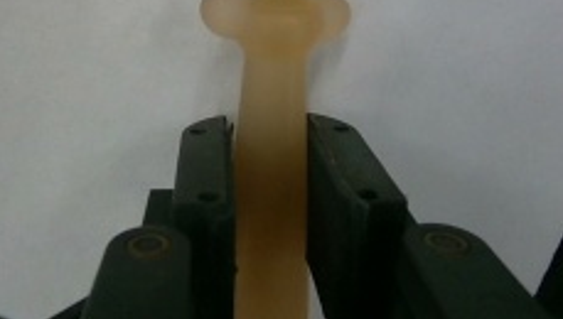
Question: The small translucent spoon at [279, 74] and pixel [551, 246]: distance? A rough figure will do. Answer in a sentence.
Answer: Measured point to point, the small translucent spoon at [279, 74] and pixel [551, 246] are 3in apart.

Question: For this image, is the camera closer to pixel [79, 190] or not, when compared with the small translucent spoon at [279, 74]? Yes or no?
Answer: no

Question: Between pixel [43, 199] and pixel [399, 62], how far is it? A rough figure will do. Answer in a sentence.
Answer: The actual distance between pixel [399, 62] and pixel [43, 199] is close to 3in.

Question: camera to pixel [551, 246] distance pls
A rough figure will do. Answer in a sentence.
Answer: Relative to the camera, pixel [551, 246] sits at a depth of 5in.

